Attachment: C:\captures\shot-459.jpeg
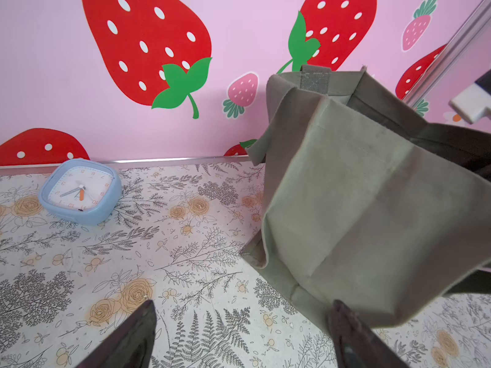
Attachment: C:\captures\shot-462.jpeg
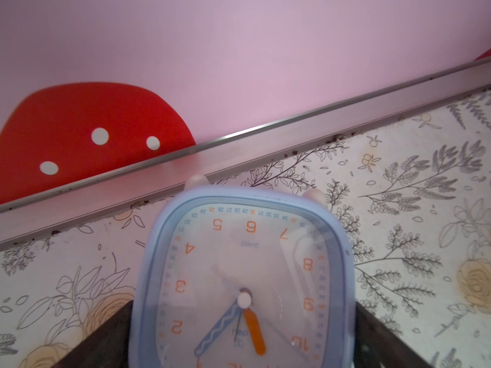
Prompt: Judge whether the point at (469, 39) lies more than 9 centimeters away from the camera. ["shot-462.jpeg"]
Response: yep

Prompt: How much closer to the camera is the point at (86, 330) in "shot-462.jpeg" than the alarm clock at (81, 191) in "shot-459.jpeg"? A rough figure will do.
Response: 20 centimeters

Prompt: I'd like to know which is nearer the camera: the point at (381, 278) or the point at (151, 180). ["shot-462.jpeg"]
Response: the point at (381, 278)

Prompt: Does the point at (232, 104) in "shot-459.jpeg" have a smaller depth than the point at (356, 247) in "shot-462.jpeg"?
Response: nope

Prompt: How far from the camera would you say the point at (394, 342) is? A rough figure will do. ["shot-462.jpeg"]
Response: 7 centimeters

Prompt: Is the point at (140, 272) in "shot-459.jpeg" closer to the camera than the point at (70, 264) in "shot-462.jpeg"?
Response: nope

